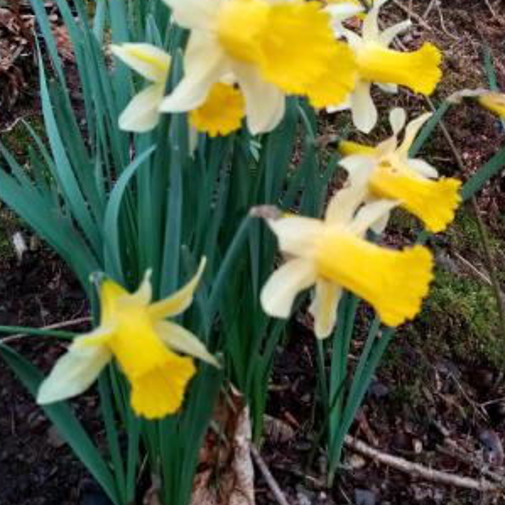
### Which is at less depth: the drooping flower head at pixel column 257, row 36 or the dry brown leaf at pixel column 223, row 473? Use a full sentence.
Comparing the drooping flower head at pixel column 257, row 36 with the dry brown leaf at pixel column 223, row 473, the nearer to the camera is the drooping flower head.

